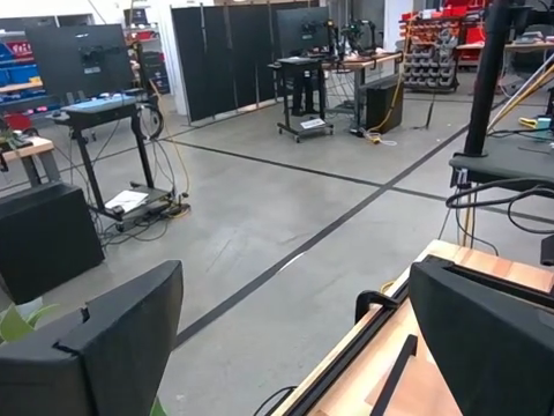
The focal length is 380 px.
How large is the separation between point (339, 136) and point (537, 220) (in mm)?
2386

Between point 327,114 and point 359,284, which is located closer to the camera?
point 359,284

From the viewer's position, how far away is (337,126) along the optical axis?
193.58 inches

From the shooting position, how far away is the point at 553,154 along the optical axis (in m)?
1.031

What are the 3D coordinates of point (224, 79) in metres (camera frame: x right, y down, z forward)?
(-0.788, -1.922, 5.579)

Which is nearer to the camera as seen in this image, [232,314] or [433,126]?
[232,314]

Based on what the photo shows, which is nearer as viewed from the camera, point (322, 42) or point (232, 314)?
point (232, 314)

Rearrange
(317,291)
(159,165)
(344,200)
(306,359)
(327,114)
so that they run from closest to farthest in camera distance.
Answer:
(306,359), (317,291), (344,200), (159,165), (327,114)

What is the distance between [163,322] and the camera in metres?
0.089

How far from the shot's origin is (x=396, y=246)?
242.0cm

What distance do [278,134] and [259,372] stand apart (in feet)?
11.925

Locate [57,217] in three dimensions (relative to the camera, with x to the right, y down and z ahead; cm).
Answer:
(-133.6, 6.0, 221.4)

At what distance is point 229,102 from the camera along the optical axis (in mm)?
5746

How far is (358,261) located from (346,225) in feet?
1.451

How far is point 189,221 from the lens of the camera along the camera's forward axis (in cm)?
297.8

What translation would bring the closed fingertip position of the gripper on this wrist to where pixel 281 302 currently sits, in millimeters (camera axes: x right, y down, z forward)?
(15, 497, 1942)

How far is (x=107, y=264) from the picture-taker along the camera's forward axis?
2.512 m

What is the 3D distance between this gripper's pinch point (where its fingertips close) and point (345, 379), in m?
0.585

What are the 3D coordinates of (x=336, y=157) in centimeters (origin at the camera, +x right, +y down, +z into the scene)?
(62.0, -52.4, 395.3)

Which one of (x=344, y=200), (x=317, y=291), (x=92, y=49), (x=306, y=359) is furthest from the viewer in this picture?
(x=344, y=200)

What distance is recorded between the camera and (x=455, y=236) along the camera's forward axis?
8.100ft

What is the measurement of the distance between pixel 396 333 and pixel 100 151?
4.365 metres

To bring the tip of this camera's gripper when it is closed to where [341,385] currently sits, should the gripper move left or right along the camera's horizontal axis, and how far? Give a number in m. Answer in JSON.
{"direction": "right", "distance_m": 0.099}

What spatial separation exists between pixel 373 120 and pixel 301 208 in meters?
1.965

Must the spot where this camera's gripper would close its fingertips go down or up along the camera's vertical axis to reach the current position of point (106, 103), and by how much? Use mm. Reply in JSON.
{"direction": "up", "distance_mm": 778}

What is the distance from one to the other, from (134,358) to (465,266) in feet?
2.982

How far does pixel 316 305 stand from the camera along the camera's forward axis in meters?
2.009
